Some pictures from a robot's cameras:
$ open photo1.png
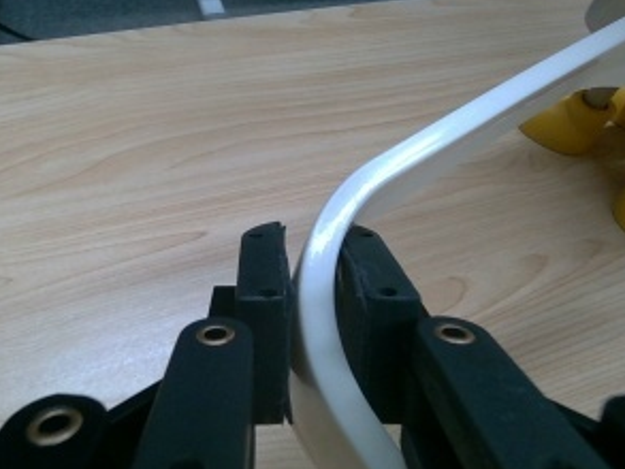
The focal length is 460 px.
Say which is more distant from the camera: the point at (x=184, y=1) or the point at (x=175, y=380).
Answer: point at (x=184, y=1)
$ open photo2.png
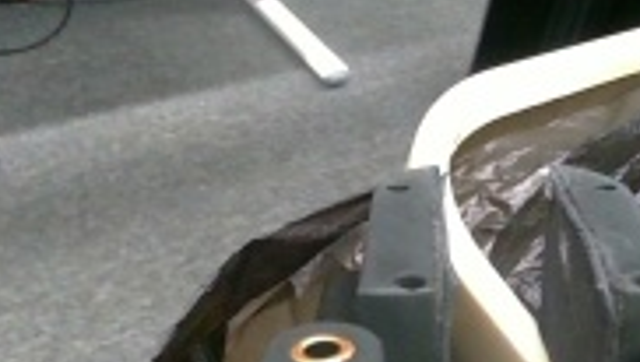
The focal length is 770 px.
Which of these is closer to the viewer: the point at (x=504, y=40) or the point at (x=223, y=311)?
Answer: point at (x=223, y=311)
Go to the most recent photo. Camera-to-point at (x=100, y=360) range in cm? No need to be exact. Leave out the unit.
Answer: 116
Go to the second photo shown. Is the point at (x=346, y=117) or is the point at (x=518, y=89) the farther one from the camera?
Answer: point at (x=346, y=117)
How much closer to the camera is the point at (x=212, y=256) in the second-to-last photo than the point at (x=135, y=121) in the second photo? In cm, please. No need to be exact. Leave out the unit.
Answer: 135
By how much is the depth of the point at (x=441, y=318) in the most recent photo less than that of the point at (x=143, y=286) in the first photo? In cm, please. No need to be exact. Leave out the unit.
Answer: 13
